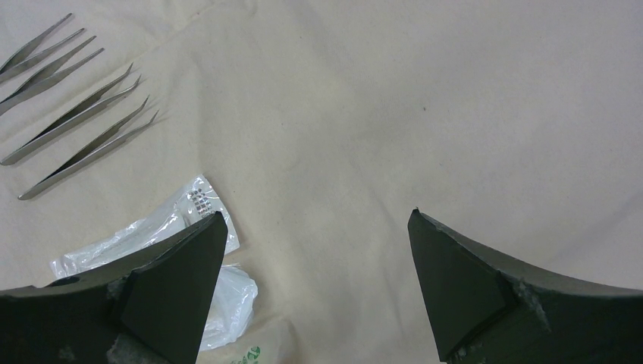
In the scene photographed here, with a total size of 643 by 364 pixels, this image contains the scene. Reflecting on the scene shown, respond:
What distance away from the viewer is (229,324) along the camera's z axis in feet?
0.725

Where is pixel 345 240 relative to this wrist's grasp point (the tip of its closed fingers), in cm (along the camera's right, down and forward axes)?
(2.0, 2.4, 8.3)

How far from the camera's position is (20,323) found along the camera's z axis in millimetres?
49

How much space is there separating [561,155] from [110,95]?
1.106ft

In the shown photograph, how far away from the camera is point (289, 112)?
242 mm

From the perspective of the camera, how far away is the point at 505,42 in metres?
0.246

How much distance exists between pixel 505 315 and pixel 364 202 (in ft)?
0.536

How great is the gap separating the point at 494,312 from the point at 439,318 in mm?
39

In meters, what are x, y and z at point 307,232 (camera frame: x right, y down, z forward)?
(-0.009, 0.035, 0.233)

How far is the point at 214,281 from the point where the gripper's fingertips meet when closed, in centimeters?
5.0

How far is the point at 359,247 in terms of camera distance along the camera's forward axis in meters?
0.231

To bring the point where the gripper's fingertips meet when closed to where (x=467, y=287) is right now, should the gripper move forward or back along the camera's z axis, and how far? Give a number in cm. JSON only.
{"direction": "back", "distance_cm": 5.8}

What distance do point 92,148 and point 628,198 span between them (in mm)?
391

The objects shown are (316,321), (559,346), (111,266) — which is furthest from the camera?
(316,321)

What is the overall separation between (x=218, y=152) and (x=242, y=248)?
0.234 feet

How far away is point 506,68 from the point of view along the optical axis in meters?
0.244

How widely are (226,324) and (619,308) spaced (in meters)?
0.219

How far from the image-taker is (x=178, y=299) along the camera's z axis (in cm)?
9.9

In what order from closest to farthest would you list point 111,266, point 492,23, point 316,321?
point 111,266 < point 316,321 < point 492,23

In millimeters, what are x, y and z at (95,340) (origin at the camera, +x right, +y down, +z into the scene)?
(-44, 31, 63)

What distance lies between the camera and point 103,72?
0.811 ft

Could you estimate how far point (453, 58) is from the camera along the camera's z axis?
0.804 feet

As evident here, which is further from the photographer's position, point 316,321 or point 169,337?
point 316,321

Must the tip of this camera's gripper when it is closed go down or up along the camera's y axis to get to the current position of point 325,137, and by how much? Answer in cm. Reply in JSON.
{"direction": "up", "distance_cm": 5.0}

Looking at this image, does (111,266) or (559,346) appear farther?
(111,266)

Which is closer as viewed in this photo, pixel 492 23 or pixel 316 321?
pixel 316 321

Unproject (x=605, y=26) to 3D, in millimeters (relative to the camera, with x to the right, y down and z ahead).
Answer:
(216, -118, 246)
